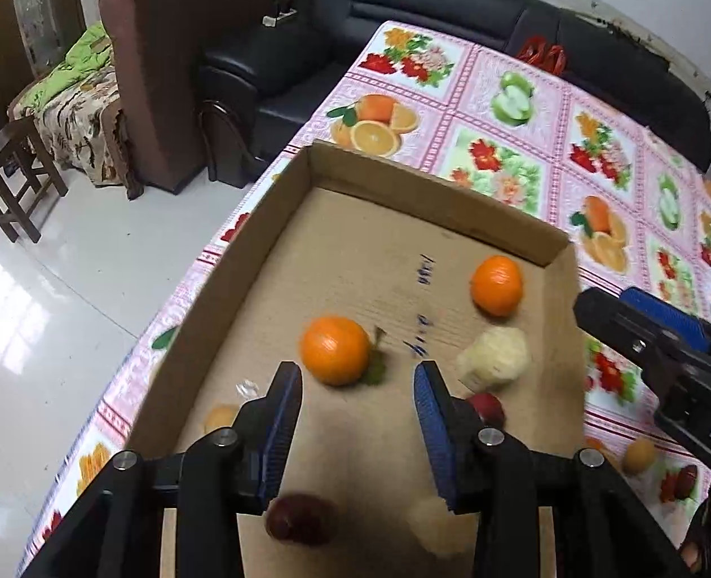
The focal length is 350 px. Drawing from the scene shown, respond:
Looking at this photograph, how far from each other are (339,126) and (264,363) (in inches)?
8.59

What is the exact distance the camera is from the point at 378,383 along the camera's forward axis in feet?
0.60

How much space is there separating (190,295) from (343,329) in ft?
0.36

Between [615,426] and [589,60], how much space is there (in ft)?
4.37

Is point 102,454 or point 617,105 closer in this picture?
point 102,454

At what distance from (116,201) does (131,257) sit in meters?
0.36

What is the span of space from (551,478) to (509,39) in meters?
1.39

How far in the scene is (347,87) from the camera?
1.022 ft

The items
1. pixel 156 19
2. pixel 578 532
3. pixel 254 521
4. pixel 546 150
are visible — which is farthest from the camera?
pixel 156 19

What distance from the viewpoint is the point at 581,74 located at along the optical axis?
88.5cm

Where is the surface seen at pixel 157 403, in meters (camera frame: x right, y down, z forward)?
(-0.092, 0.053, 0.137)

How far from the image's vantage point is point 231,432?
79 millimetres

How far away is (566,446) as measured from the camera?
0.15 metres

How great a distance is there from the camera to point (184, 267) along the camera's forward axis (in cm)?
110.8

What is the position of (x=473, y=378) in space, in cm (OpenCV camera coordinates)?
(6.4, 4.8, 17.6)

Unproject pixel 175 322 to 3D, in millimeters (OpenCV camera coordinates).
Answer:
(-110, 21, 192)

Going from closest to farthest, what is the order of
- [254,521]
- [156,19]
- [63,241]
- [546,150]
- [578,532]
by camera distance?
[578,532]
[254,521]
[546,150]
[156,19]
[63,241]

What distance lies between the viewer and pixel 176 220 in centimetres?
120.2

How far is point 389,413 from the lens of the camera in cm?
17.6

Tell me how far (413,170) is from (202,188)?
4.281ft

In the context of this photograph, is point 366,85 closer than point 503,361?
No

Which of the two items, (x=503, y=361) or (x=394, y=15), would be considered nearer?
(x=503, y=361)

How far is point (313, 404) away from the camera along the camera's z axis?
0.571 feet
